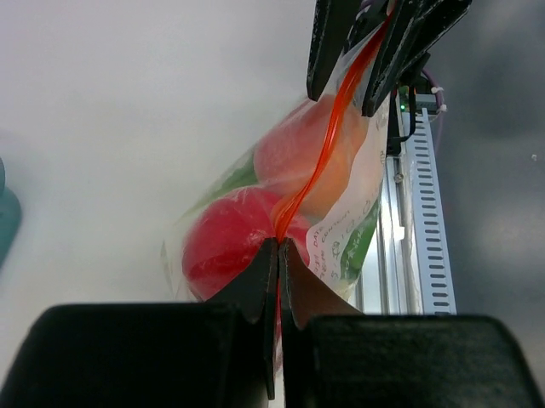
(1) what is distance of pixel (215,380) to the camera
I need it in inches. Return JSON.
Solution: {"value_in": 1.2}
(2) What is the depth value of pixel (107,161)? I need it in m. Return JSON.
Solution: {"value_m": 0.432}
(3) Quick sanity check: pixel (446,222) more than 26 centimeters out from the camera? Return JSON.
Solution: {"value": true}
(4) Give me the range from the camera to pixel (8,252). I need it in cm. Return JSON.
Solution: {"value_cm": 38.7}
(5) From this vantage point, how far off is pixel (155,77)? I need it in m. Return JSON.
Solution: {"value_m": 0.480}
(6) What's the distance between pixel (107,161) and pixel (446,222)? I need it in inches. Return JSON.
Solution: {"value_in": 17.5}
